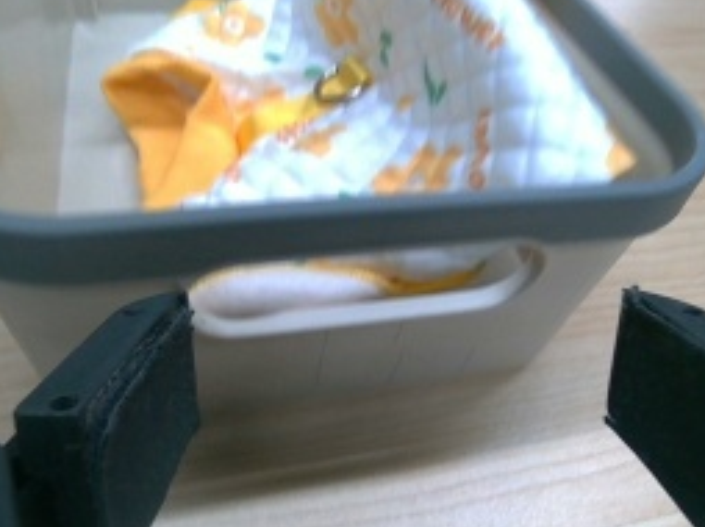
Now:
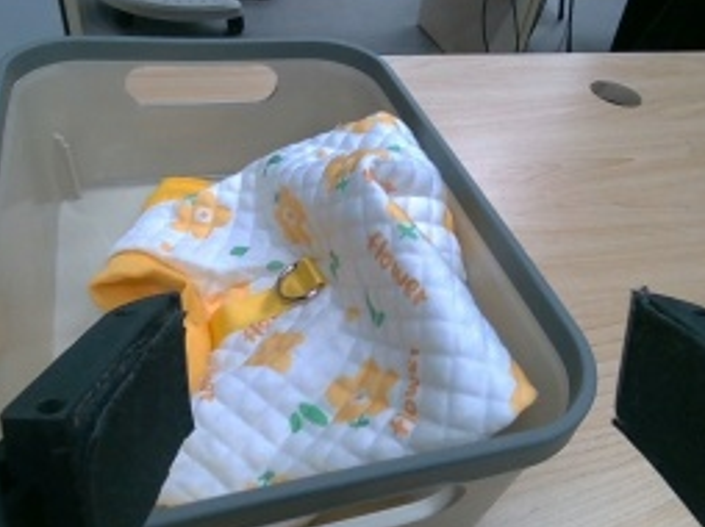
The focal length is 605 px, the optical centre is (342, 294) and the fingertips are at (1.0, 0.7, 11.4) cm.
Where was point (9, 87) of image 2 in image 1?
out of view
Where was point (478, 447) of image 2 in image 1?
[569, 193]
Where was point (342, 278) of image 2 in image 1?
[395, 60]
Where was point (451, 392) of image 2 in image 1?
[531, 149]
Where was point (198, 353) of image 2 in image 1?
[222, 155]
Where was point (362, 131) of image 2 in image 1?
out of view
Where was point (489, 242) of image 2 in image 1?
[570, 27]
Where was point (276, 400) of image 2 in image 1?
[312, 185]
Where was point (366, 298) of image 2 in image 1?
[425, 71]
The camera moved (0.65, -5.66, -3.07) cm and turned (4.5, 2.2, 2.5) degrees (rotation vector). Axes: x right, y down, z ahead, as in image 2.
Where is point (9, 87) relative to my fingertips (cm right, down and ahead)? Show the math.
Same point in image 1: out of view, so can't triangulate
Estimated depth: about 27.6 cm
Right of the camera: about -15.3 cm
Down from the camera: about -9.6 cm
From the fingertips = (right, down, depth) - fingertips = (-15.3, -9.6, 27.6) - (1.0, 0.7, 11.4) = (-16.3, -10.3, 16.2) cm
Between the fingers? no
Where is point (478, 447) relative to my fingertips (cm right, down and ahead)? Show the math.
Same point in image 1: (569, 193)
Lens distortion: small
Without the rotation = (569, 193) rotated by (-4.5, -2.2, -2.5) degrees = (537, 233)
Shift in y = 233 - 447 = -214 px
Pixels from centre = 233 - 294 = -61 px
Depth = (focal length * move down - pixels from centre * move ahead) / shift = (605 * (-5.66) - (-61) * (-3.07)) / (-214) = (-3424.3 - 187.27) / (-214) = -3611.57 / (-214) = 16.9 cm
Right of the camera = (x - centre x) * depth / focal length = (478 - 342) * 16.9 / 605 = 3.8 cm
Down from the camera = (y - centre y) * depth / focal length = (447 - 294) * 16.9 / 605 = 4.3 cm
From the fingertips = (right, down, depth) - fingertips = (3.8, 4.3, 16.9) - (1.0, 0.7, 11.4) = (2.8, 3.6, 5.5) cm
Between the fingers? no
